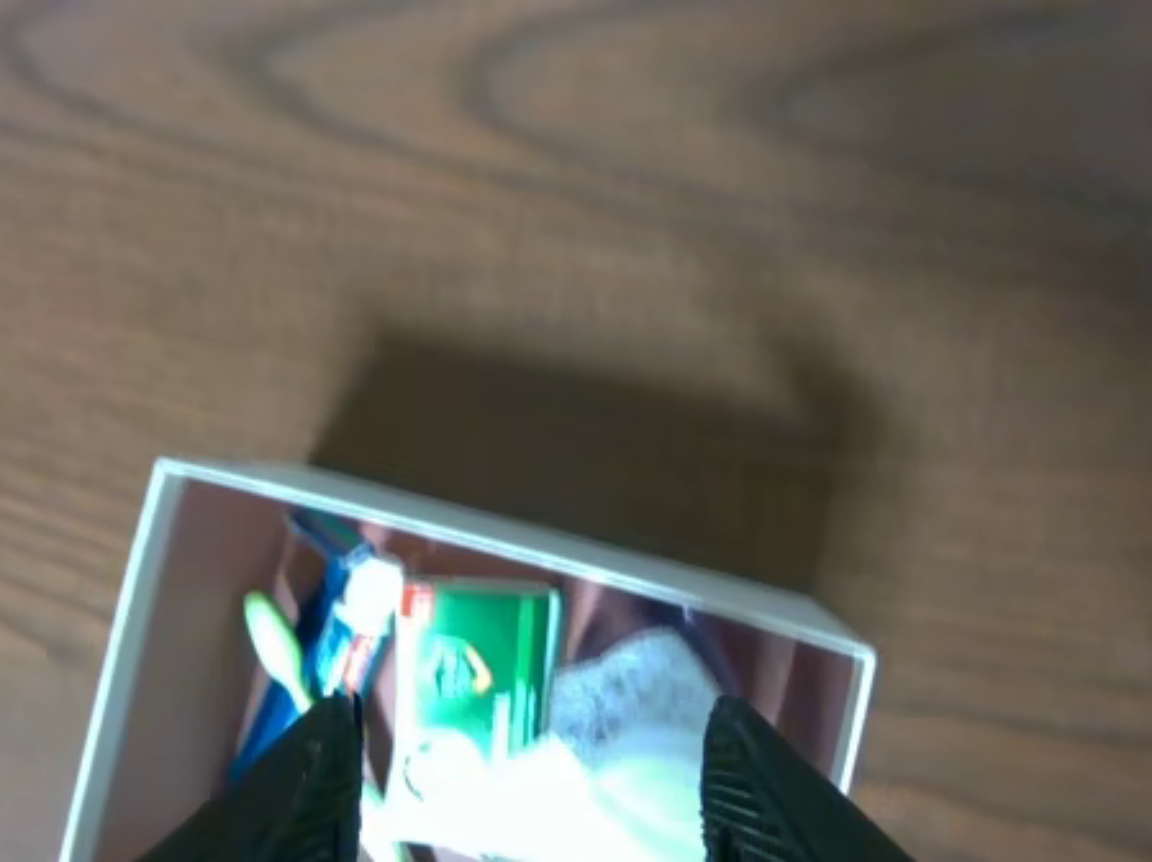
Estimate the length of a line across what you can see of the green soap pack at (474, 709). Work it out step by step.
Real size ~ 8.8 cm
Edges: (468, 850), (481, 581)
Size in pixels = sqrt((481 - 468)**2 + (850 - 581)**2) = 269 px
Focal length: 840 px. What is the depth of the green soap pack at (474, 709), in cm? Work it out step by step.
Depth = focal length * real size / size in pixels = 840 * 8.8 / 269 = 27.5 cm
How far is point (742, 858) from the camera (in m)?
0.080
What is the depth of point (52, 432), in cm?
33.5
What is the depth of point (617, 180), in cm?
30.1
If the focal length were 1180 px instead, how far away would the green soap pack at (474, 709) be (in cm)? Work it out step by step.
Depth = focal length * real size / size in pixels = 1180 * 8.8 / 269 = 38.6 cm
